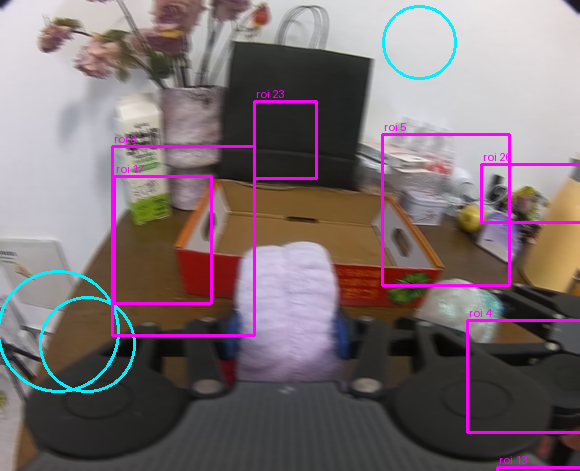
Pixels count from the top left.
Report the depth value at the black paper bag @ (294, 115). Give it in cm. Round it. 44cm
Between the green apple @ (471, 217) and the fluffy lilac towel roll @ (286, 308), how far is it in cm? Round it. 61cm
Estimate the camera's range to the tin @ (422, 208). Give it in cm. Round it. 54cm
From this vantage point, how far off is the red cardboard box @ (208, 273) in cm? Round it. 30cm
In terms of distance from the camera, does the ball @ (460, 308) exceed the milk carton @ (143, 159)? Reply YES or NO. NO
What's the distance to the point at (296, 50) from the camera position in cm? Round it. 38cm
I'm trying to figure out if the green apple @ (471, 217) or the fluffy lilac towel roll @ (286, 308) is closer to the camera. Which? the fluffy lilac towel roll
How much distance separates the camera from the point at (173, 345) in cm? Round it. 9cm
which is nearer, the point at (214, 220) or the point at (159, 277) the point at (159, 277)
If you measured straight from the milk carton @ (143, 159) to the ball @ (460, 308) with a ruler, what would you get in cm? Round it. 47cm
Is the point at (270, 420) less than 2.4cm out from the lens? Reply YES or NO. NO
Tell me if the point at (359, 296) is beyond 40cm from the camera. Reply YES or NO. NO
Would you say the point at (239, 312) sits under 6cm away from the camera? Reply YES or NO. NO
